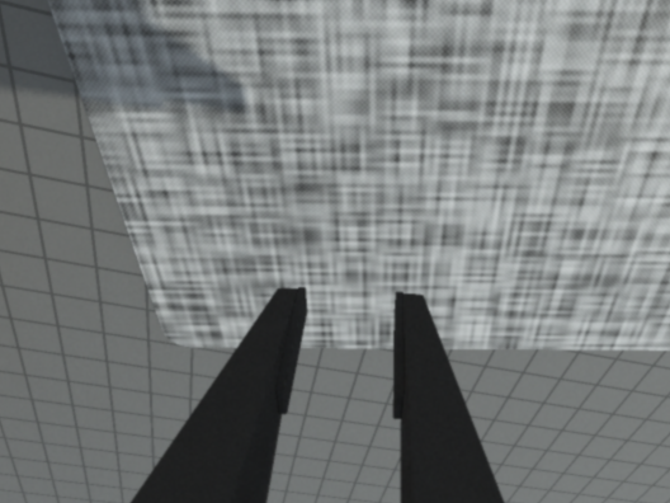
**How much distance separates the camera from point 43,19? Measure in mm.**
Approx. 179 mm.

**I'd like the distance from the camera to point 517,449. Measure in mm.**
Approx. 306 mm.

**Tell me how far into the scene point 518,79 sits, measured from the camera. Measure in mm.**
Approx. 173 mm.

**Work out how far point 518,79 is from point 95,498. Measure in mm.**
Approx. 370 mm.

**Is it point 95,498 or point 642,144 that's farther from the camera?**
Point 95,498.

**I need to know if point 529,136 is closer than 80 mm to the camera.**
No.

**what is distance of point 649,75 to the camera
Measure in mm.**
Approx. 168 mm.

